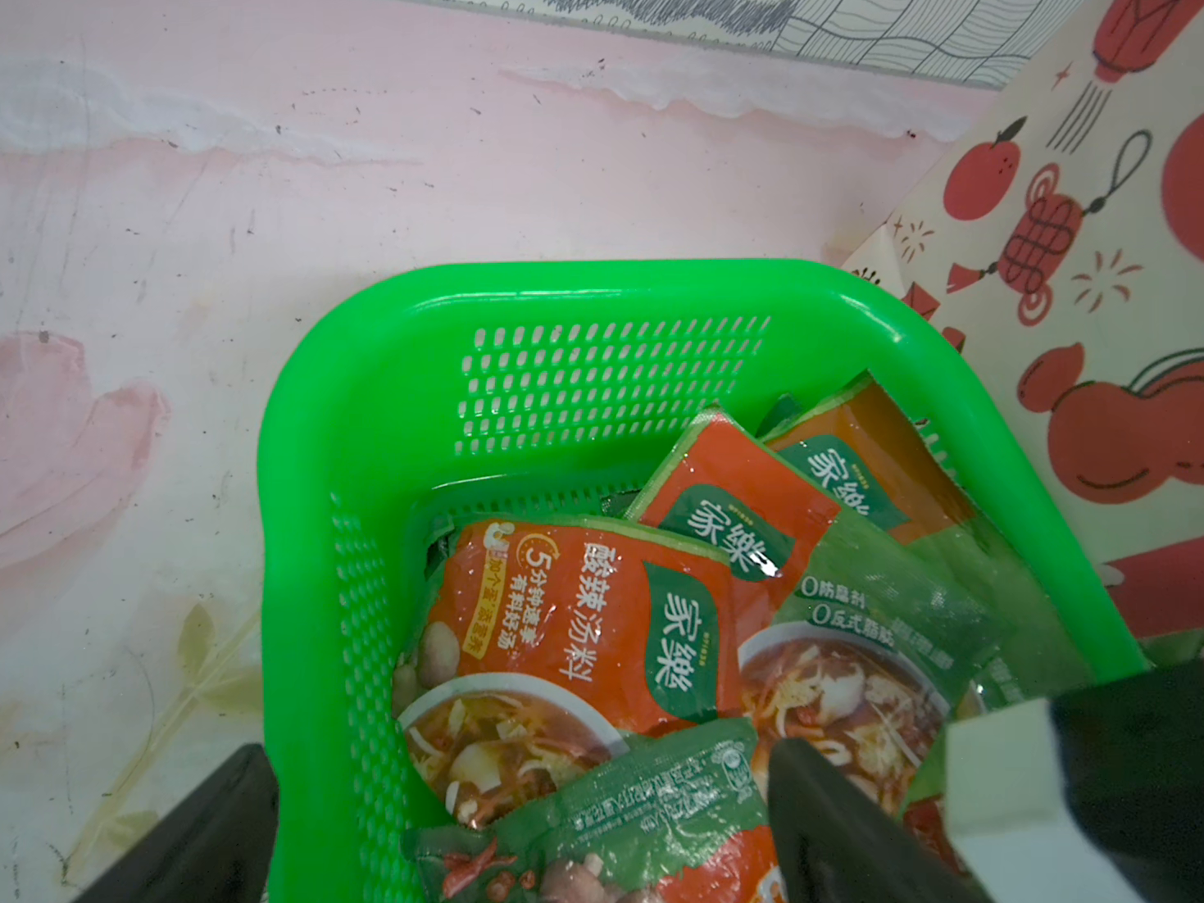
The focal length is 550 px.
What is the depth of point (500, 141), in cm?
36.3
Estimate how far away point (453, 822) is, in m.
0.190
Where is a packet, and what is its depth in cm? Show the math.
Location: (573, 648)
Edges: (399, 711), (726, 558)
Size in pixels = √((726 − 399)² + (711 − 558)²) = 361 px
Actual size ≈ 12.3 cm
Depth = focal length × actual size ÷ size in pixels = 550 × 12.3 ÷ 361 = 18.7 cm
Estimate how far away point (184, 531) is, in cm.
22.8
